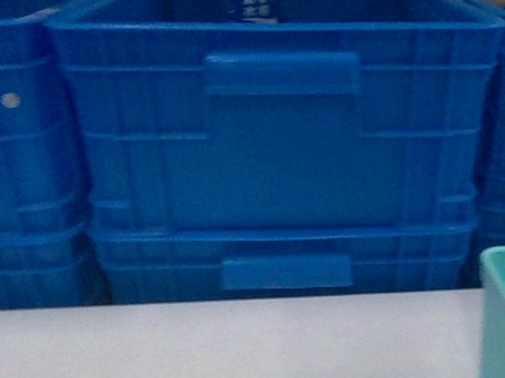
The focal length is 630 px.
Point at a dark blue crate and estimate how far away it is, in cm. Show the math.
Location: (335, 116)
Edges: (74, 101), (482, 101)
Size in pixels = 482 - 74 = 408 px
Real size ≈ 29.5 cm
Depth = focal length × real size / size in pixels = 630 × 29.5 / 408 = 45.6 cm
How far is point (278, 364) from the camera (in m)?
0.440
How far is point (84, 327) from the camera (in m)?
0.476
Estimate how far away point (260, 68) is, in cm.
42.0
